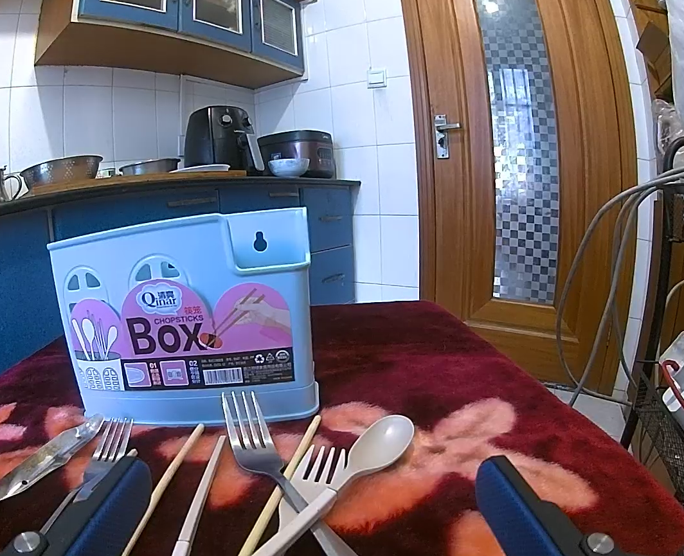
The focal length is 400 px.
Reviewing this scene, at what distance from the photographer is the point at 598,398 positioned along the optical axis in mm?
1291

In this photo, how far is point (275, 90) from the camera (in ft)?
5.810

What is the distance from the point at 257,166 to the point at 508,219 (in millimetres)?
940

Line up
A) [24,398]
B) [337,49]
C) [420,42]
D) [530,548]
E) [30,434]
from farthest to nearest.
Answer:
[337,49] → [420,42] → [24,398] → [30,434] → [530,548]

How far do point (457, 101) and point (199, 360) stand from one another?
150.4cm

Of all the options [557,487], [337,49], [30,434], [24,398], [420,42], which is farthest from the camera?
[337,49]

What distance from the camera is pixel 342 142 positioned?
1.679 m

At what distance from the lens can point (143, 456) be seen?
0.652ft

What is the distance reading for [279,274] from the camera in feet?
0.803

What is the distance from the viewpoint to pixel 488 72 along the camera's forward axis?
4.376ft

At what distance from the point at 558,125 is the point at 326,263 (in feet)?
3.496

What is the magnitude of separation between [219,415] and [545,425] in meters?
0.226

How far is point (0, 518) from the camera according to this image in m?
0.120

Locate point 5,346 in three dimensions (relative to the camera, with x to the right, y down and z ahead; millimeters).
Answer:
(-607, 93, 515)

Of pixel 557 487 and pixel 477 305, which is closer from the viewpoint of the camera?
pixel 557 487

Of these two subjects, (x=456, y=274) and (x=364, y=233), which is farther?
(x=364, y=233)

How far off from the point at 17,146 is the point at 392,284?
5.037ft

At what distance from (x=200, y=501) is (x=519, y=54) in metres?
1.676

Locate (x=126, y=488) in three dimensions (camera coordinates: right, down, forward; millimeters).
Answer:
(-53, 50, 77)

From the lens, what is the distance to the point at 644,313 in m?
1.089

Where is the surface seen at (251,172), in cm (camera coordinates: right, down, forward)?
(-30.1, -36.9, 130.1)

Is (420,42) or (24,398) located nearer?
(24,398)

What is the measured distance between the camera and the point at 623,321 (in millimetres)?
1234
